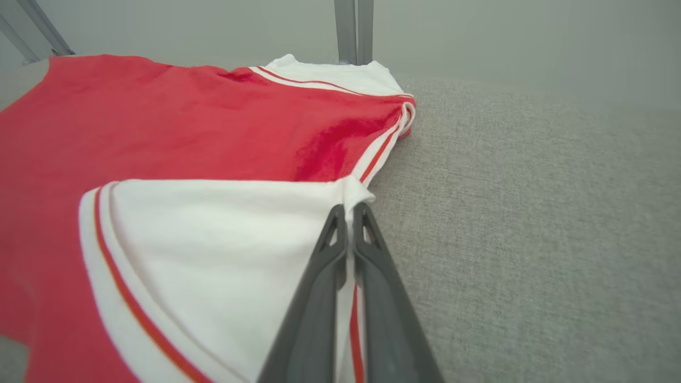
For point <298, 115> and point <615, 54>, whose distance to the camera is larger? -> point <615, 54>
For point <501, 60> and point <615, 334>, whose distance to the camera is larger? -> point <501, 60>
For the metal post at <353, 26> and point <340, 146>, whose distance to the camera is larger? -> metal post at <353, 26>
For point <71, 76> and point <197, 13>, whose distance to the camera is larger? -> point <197, 13>
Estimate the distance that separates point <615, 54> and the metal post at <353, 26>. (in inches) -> 17.4
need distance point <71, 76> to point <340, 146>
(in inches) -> 12.4
